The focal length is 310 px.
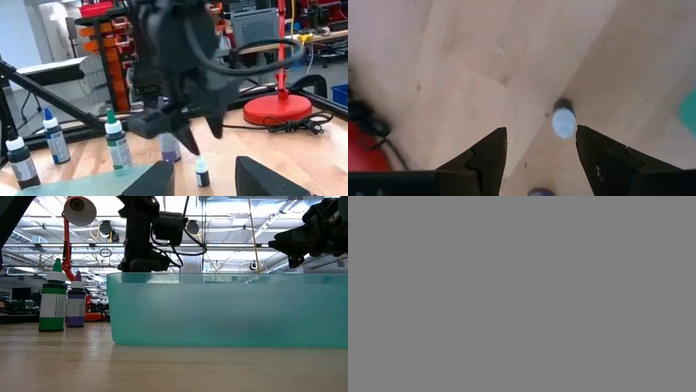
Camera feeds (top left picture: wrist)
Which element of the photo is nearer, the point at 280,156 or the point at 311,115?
the point at 280,156

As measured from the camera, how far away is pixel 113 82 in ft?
8.57

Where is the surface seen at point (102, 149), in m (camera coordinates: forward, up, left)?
(0.650, -0.112, 0.154)

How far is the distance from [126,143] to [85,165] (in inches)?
5.08

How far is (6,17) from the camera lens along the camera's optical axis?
4.71m

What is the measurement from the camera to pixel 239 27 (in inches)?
87.88

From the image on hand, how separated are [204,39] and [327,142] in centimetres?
34.1

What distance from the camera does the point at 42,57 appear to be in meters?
4.87

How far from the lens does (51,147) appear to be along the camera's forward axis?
1.989 feet

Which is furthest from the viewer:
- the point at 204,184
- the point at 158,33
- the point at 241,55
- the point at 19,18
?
the point at 19,18

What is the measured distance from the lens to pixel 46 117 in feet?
1.97

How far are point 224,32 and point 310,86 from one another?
157.9 cm

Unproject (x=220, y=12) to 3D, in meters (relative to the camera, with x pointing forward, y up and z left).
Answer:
(2.215, 0.612, -0.339)

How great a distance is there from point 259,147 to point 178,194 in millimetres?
188

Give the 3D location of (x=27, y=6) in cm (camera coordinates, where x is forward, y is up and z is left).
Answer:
(471.1, 140.4, 224.2)

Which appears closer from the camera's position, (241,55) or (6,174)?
(6,174)

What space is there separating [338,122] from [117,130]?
0.42 m

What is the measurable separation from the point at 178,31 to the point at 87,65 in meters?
2.59

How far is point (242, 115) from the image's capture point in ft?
2.30

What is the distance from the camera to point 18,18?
15.480ft

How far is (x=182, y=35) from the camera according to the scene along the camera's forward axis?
0.30m

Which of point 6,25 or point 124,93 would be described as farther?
point 6,25

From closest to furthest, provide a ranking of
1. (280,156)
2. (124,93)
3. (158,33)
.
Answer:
(158,33) → (280,156) → (124,93)
